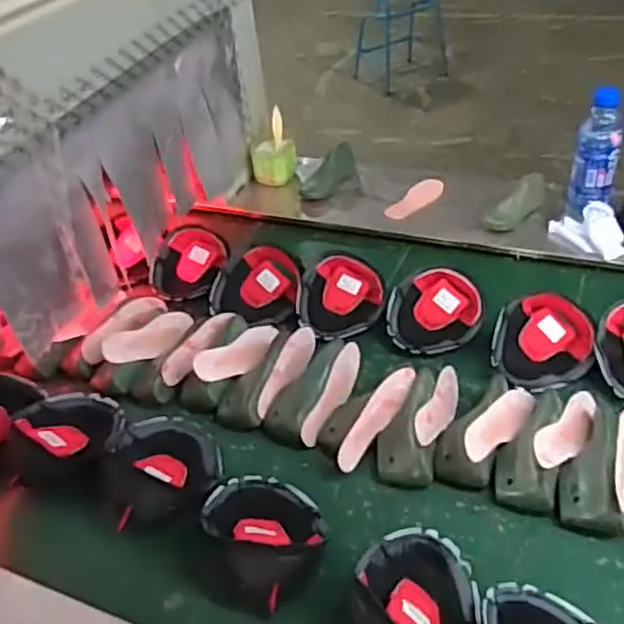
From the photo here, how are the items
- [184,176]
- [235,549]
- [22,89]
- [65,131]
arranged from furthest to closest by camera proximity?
[184,176] > [65,131] > [22,89] > [235,549]

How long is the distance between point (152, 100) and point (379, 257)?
0.480 m

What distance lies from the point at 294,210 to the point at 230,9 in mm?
403

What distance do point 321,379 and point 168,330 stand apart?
0.956ft

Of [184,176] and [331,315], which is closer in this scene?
[331,315]

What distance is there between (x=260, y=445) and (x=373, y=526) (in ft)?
0.638

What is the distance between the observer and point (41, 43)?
831 millimetres

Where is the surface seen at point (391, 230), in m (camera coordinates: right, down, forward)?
(0.150, -0.155, 1.232)

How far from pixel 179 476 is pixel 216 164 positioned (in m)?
0.667

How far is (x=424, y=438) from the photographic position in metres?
0.792

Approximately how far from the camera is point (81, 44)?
35.17 inches

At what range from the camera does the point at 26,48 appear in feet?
2.656

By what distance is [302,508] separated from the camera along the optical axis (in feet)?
2.555

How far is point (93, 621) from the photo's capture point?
69.0 cm

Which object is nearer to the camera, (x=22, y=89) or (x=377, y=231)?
(x=22, y=89)

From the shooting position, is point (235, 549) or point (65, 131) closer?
point (235, 549)

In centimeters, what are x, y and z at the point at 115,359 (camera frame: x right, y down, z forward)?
(-29.1, 7.0, 96.7)

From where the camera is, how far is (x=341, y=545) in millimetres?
763

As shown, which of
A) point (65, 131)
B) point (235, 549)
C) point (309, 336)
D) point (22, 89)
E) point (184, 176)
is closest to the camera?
point (235, 549)

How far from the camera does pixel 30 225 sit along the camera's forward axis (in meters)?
0.849

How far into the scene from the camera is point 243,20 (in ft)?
4.173

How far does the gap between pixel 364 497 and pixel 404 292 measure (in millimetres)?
349

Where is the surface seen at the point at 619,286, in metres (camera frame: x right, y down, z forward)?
(0.508, -0.042, 1.079)
